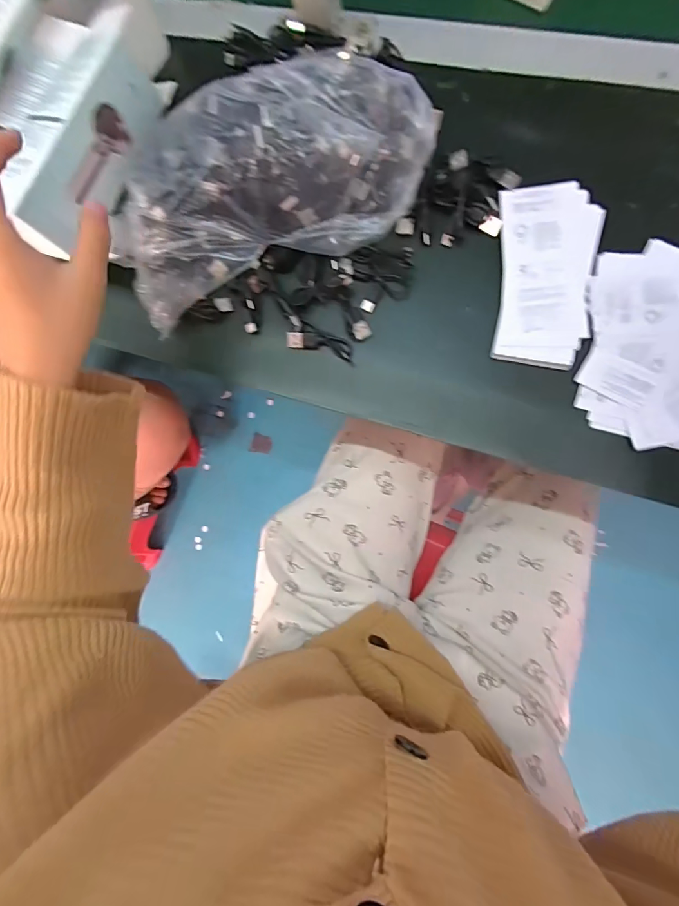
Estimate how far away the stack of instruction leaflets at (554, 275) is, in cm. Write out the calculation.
Edge pixels: (553, 183), (543, 367)
True size ≈ 13.9 cm
Size in the image = √((553 − 543)² + (367 − 183)²) = 184 px
Focal length ≈ 430 px
Distance = focal length × true size ÷ size in the image = 430 × 13.9 ÷ 184 = 32.5 cm
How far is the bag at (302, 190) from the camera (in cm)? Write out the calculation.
Edge pixels: (124, 245), (434, 107)
True size ≈ 26.2 cm
Size in the image = √((434 − 124)² + (245 − 107)²) = 339 px
Distance = focal length × true size ÷ size in the image = 430 × 26.2 ÷ 339 = 33.2 cm
